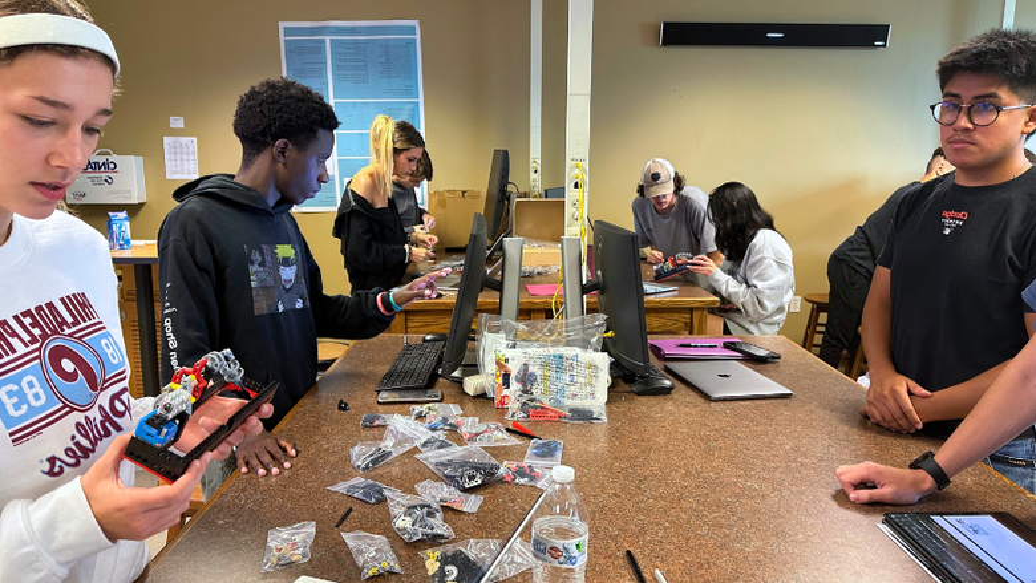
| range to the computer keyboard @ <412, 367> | 147 centimeters. |
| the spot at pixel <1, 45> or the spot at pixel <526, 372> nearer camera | The spot at pixel <1, 45>. |
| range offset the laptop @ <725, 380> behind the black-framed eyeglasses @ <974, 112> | 21 centimeters. |
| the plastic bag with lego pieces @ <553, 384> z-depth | 125 centimeters. |
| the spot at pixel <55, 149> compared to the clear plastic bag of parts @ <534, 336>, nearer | The spot at pixel <55, 149>. |
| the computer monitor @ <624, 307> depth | 131 centimeters. |
